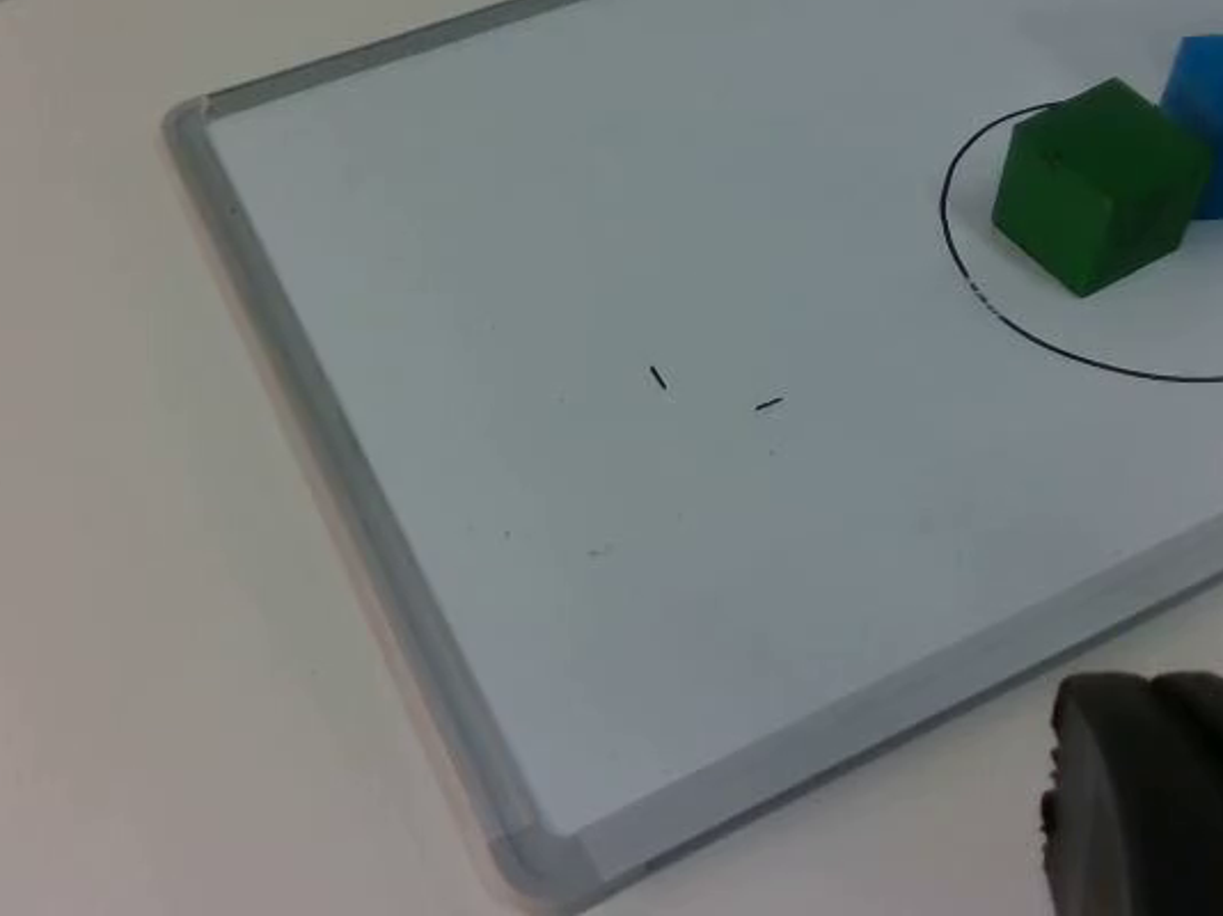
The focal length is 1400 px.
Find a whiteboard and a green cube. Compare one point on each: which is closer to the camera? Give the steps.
Whiteboard: at (578, 223), depth ≈ 56.1 cm
Green cube: at (1102, 182), depth ≈ 48.6 cm
Depths: 48.6 < 56.1
Closer to the camera: green cube
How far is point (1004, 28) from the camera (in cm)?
63.2
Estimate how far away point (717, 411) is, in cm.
49.4
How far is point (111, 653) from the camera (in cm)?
44.1
